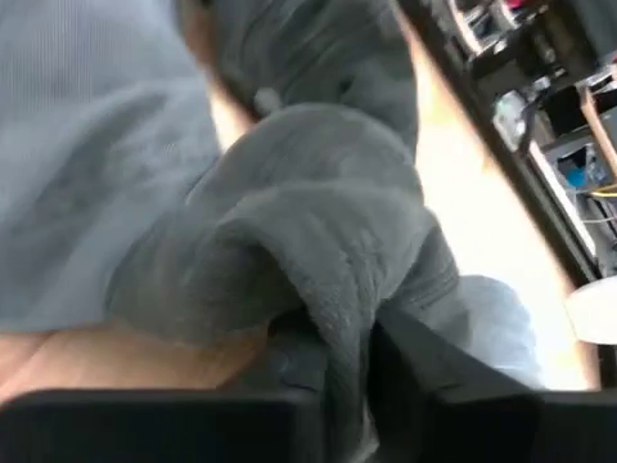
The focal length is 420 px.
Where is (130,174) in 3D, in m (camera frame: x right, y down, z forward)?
(-0.063, -0.020, 0.145)

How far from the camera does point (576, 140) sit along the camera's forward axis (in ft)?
6.851

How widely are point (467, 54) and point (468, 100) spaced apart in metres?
0.053

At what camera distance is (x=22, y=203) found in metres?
0.126

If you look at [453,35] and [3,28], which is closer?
[3,28]

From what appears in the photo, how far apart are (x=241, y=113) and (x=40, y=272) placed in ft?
0.451

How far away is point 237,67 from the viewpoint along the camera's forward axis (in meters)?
0.224

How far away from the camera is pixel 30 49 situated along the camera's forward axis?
0.130 m

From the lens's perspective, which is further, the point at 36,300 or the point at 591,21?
the point at 591,21

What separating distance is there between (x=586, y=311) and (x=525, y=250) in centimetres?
11.4

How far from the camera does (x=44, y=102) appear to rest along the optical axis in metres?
0.132

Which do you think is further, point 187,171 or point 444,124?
point 444,124

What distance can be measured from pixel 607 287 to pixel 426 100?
0.972 feet

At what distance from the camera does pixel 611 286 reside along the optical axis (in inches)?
18.21

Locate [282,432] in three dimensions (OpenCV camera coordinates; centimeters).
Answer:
(-0.2, 1.7, 3.4)

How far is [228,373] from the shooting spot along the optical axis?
6.77 inches

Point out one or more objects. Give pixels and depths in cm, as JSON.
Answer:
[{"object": "dark grey hat", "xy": [339, 337], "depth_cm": 7.9}]

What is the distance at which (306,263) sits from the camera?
0.085 metres
